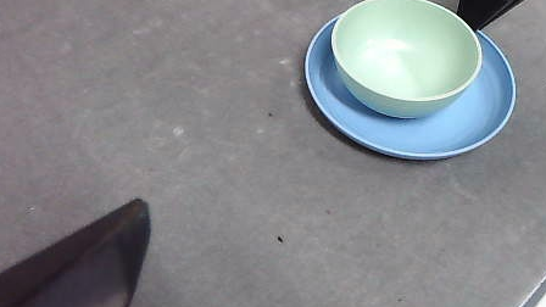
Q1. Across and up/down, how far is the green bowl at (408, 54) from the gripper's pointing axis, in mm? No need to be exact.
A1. right: 52, down: 101

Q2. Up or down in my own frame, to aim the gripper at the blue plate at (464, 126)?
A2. down

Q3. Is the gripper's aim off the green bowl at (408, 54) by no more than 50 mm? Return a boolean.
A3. false

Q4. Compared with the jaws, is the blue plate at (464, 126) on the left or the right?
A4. right

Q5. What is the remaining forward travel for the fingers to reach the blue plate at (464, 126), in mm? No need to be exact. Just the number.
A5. 351

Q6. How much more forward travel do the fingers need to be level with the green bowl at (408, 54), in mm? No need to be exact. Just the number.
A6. 426

